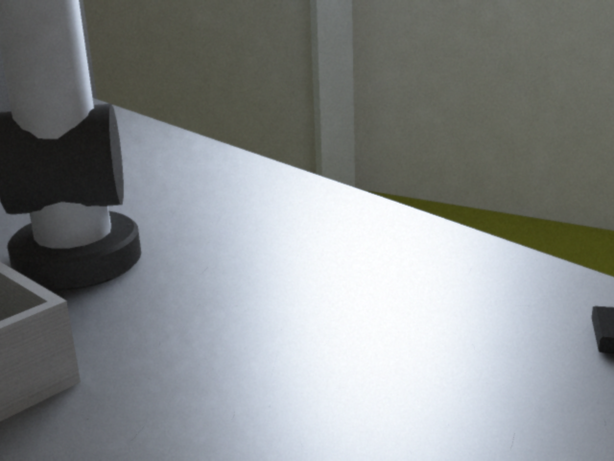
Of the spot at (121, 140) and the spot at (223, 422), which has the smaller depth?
the spot at (223, 422)

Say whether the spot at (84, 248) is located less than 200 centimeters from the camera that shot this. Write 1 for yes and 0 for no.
1

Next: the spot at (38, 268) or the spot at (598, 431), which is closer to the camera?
the spot at (598, 431)

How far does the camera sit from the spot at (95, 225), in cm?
~84 centimeters

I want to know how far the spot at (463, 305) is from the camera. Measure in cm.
~77 centimeters

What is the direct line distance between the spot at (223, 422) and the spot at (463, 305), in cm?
~26 centimeters

